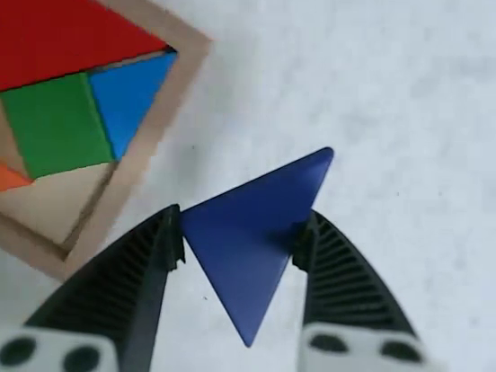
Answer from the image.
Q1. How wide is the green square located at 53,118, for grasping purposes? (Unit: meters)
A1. About 0.034 meters, judging by the image.

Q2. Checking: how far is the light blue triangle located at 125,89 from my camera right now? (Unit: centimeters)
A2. It's 14.7 centimeters away.

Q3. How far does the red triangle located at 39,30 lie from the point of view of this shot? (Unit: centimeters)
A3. 14.2 centimeters or so.

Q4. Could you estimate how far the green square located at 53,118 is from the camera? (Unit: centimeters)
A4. Estimated at 15.0 centimeters.

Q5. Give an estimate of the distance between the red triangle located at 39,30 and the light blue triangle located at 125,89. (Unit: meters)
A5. My estimate is 0.035 meters.

